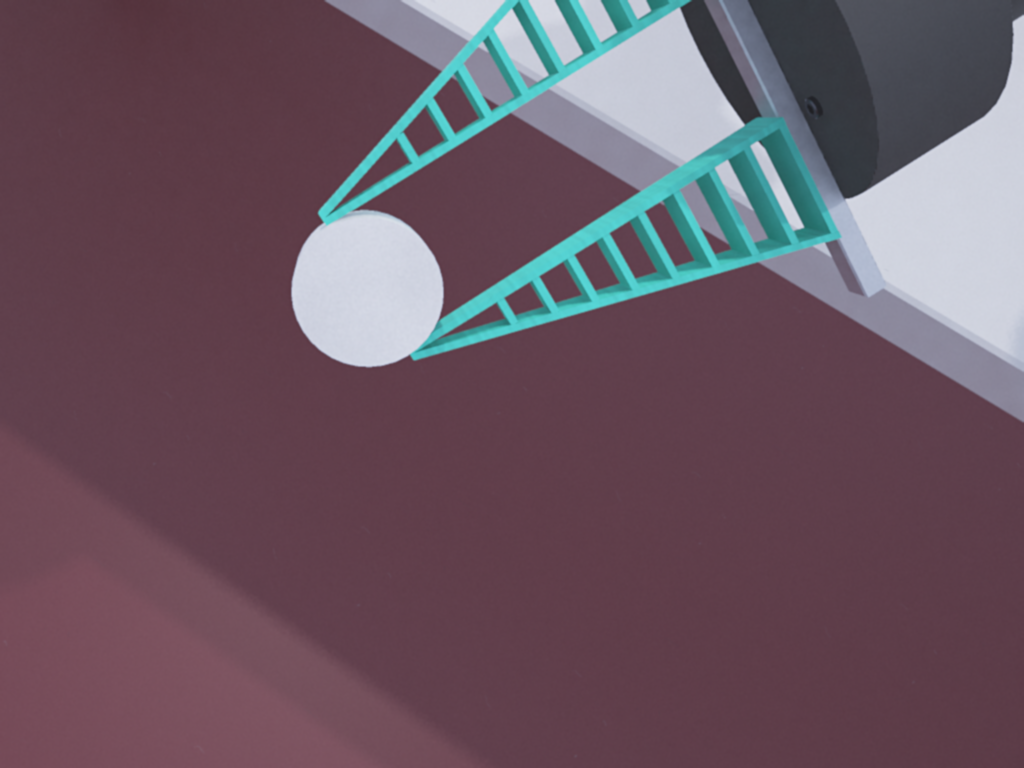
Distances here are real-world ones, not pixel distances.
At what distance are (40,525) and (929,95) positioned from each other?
0.906 meters

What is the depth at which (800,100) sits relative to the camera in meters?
0.239

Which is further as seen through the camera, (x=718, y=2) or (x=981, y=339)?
(x=981, y=339)

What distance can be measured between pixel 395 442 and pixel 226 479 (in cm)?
16.0

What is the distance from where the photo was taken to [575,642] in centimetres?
96.0

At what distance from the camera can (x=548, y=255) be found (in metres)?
0.244

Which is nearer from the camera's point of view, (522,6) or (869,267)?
(522,6)

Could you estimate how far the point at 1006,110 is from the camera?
1.475 ft

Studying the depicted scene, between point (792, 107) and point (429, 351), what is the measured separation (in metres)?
0.099

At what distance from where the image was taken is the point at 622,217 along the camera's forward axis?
0.781 feet

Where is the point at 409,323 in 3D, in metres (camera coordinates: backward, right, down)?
(-0.231, -0.022, -0.013)

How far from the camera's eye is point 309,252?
224 mm

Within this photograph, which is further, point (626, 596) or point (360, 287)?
point (626, 596)

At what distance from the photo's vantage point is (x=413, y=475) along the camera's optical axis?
1.007 metres

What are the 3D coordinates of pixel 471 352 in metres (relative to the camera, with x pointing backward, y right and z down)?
(-1.070, -0.041, -0.032)

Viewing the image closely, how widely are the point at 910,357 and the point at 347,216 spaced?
1.014 meters

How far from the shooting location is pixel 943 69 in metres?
0.210
